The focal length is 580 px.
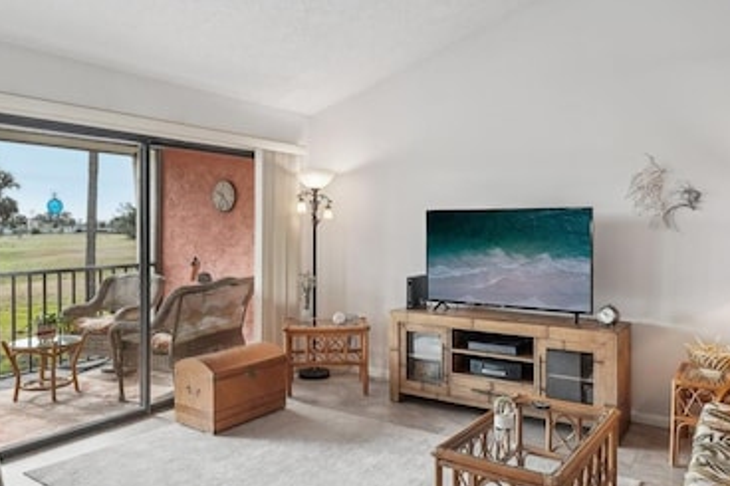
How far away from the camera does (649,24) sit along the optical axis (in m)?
3.63

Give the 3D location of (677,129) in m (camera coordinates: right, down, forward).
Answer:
(1.89, -0.69, 3.55)

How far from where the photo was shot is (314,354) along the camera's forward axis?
173 inches

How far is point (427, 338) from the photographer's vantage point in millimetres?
4025

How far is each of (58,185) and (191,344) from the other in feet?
4.58

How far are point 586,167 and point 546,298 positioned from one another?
2.99 ft

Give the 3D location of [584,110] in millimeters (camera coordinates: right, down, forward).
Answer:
(1443, -876, 3851)

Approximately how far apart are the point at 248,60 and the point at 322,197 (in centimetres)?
143

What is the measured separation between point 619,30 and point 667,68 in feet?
1.29

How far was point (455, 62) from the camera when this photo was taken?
436cm

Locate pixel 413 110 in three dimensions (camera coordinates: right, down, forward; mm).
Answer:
(380, -1043, 4569)

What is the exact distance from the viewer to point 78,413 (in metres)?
3.81

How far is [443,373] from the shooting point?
394cm

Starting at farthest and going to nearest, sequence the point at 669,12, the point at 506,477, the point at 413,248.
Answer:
the point at 413,248 > the point at 669,12 > the point at 506,477

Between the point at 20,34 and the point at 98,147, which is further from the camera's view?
the point at 98,147

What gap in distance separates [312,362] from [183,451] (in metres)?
1.33

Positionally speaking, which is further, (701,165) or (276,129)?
(276,129)

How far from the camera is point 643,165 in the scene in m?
3.66

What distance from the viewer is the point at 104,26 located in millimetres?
3149

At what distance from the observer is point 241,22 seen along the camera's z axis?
349 centimetres

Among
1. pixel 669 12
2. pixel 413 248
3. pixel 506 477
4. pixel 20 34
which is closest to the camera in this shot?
pixel 506 477

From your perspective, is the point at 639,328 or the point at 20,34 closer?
the point at 20,34

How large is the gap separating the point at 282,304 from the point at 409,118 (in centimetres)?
187
